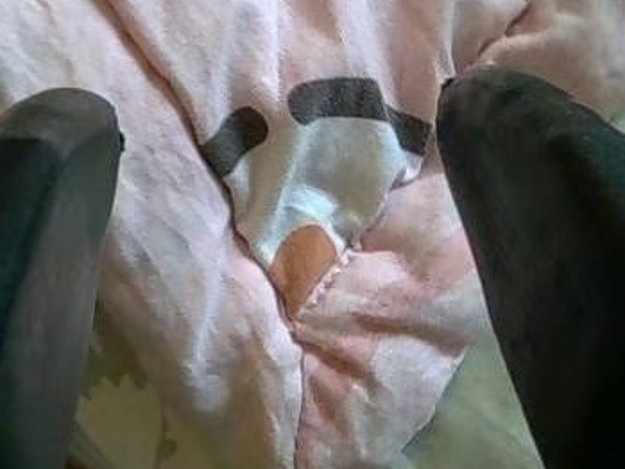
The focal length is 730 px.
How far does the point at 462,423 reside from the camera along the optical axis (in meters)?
0.200

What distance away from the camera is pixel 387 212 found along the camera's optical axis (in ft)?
0.645

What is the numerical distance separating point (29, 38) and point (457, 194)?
4.13 inches

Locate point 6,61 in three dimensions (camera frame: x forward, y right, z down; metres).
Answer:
(0.154, -0.068, -0.038)

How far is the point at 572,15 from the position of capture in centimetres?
20.8

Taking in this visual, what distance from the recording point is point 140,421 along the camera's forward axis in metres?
0.229

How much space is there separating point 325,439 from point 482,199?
111 millimetres

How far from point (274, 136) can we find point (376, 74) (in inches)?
1.39

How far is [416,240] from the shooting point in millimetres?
196

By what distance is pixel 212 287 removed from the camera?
176 millimetres

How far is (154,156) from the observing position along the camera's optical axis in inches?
6.52

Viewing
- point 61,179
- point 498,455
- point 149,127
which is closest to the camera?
point 61,179

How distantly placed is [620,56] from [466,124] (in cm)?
13.5

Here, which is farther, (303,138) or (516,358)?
(303,138)

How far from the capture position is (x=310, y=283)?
0.189 meters

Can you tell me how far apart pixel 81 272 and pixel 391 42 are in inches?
5.34

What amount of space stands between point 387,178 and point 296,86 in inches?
1.44

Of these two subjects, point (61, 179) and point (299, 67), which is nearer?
point (61, 179)

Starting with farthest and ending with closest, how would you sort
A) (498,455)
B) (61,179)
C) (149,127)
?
(498,455) > (149,127) > (61,179)

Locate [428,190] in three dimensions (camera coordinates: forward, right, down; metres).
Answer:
(0.200, 0.032, -0.012)

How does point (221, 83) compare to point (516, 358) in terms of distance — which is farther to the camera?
point (221, 83)

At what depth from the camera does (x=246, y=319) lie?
0.590ft

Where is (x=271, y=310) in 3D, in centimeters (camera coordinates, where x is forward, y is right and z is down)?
(18.4, -1.1, 1.9)
